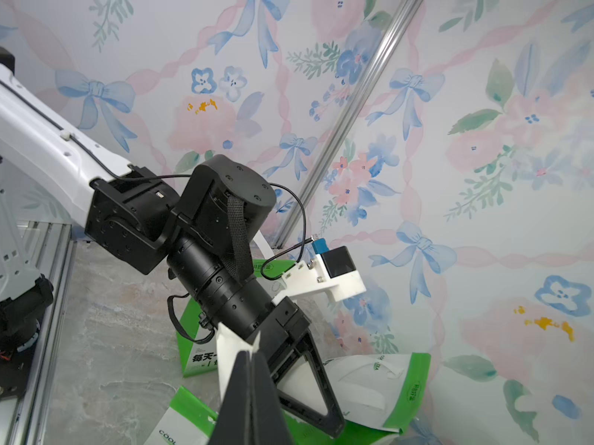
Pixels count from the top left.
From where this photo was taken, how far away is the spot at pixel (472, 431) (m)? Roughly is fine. 0.57 metres
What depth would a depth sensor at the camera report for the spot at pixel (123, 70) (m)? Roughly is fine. 0.47 metres
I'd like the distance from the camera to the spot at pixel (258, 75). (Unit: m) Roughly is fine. 0.62 metres
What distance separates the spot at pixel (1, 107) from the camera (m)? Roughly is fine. 0.18 metres
